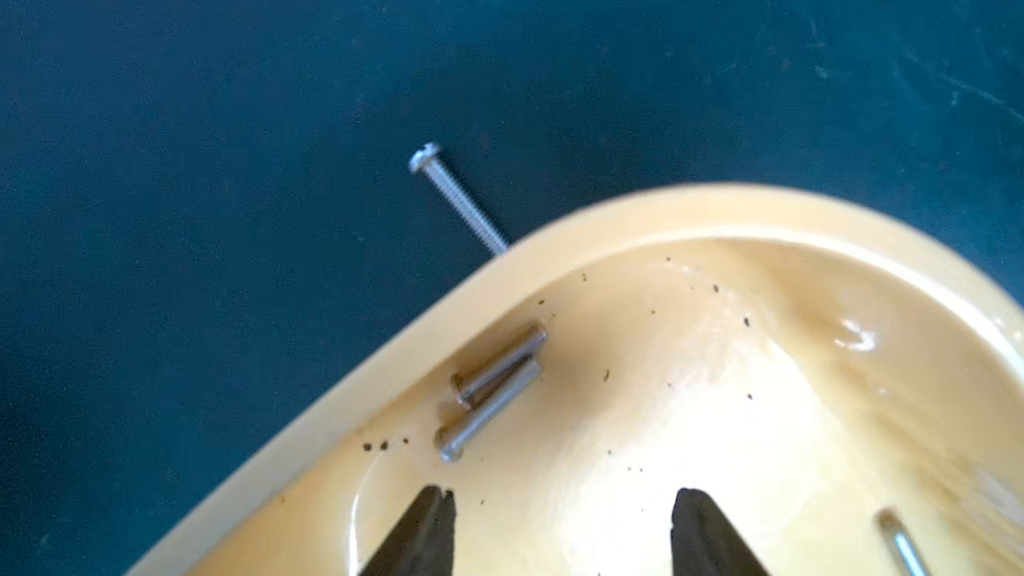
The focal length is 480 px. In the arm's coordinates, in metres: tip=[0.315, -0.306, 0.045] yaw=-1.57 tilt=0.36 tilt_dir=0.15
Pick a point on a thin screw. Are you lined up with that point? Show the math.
Thin screw: at (425, 160)
Where the gripper would land: (572, 433)
Gap right in the picture ≈ -0.036 m
Gap up in the picture ≈ 0.067 m
Picture right, in the arm's axes = (cos(yaw), sin(yaw)) = (cos(-1.57), sin(-1.57)) = (0.001, -1.000)
Picture up, in the arm's axes = (-sin(yaw), cos(yaw)) = (1.000, 0.001)
Move = gap right × picture right + gap up × picture up = -0.036 × (0.001, -1.000) + 0.067 × (1.000, 0.001) = (0.067, 0.036) m
New position = tip + move = (0.315, -0.306) + (0.067, 0.036) = (0.382, -0.270) m
Length of the move = √(0.067² + 0.036²) = 0.076 m
Lined up (within 0.02 m)? 0.076 ≥ 0.02, so no
